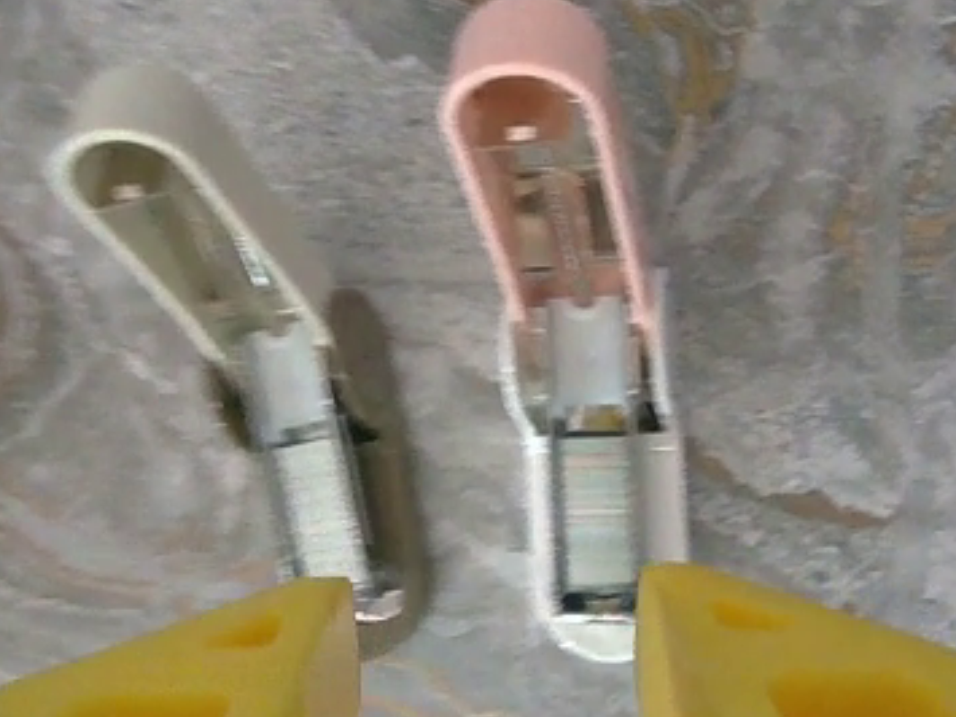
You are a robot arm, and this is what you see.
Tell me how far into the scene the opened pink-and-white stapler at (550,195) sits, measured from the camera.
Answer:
I'd say 0.166 metres.
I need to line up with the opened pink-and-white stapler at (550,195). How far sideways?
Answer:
Just about 0.009 metres to the right.
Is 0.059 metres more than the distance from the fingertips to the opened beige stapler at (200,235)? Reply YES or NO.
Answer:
NO
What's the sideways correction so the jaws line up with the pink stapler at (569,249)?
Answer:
That's 0.013 metres to the right.
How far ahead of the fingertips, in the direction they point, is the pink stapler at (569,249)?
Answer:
Estimated 0.083 metres.
